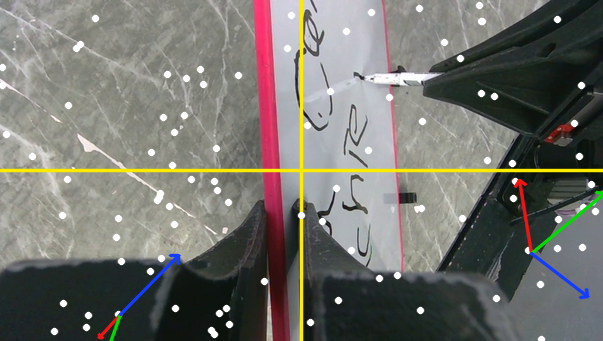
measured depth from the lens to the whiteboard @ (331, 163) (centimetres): 18.4
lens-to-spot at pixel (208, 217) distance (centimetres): 33.4
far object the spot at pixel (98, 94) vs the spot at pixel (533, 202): spot at pixel (533, 202)
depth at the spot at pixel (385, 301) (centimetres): 3.2
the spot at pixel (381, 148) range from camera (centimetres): 30.5
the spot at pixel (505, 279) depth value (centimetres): 42.7
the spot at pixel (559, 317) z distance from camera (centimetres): 45.3
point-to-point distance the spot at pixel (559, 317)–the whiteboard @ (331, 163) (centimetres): 50.6
